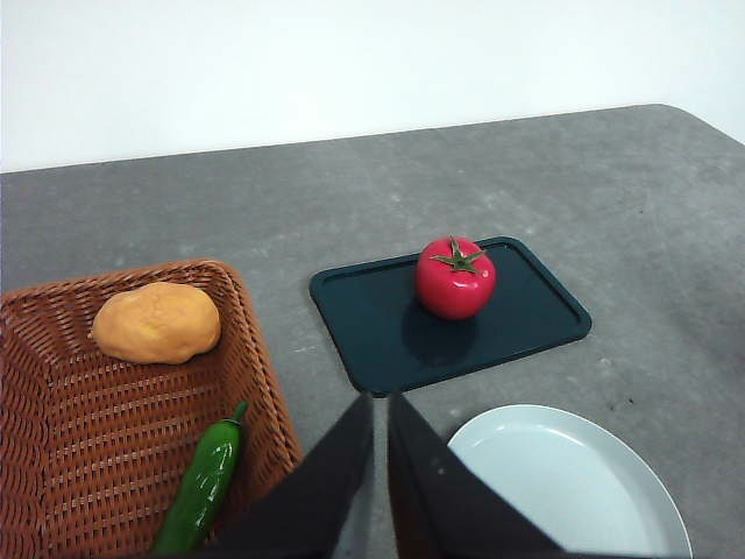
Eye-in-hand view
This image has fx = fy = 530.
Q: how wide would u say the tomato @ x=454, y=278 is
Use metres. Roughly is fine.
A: 0.08 m
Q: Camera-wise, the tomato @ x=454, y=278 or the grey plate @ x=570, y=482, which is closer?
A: The grey plate
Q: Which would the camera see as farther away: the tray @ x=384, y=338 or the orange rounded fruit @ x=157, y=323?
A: The tray
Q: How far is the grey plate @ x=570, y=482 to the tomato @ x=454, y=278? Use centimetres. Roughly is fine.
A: 20 cm
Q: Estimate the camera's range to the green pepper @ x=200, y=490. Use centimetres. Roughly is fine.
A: 34 cm
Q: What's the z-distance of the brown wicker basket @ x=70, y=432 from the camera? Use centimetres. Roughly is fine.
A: 40 cm
